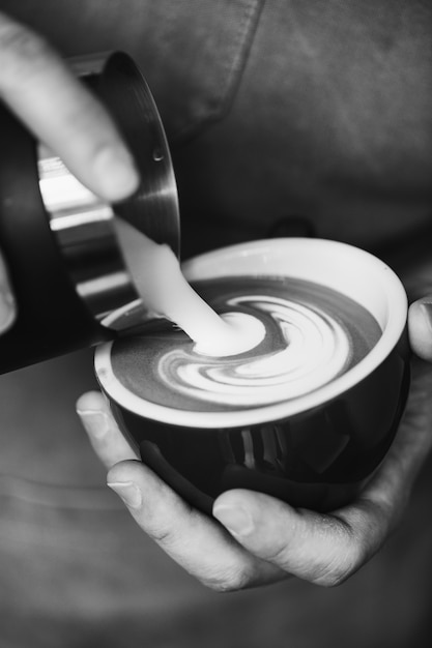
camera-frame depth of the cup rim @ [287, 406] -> 33.4 cm
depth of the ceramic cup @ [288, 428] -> 33.4 cm
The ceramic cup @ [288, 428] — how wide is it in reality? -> 9.8 cm
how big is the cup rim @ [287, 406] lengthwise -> 10.4 cm
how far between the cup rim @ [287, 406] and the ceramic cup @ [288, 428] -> 0.7 cm
